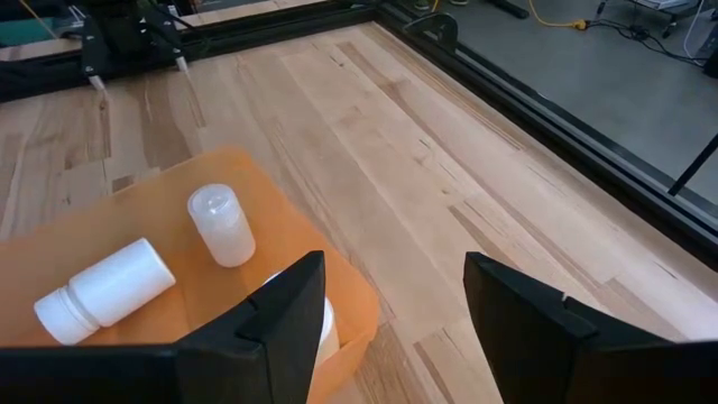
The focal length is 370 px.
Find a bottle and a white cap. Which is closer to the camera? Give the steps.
Bottle: at (213, 203), depth ≈ 24.4 cm
White cap: at (68, 326), depth ≈ 22.1 cm
Comparison: 22.1 < 24.4
Closer to the camera: white cap
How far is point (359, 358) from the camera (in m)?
0.216
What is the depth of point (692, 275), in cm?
26.8
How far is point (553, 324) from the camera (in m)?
0.065
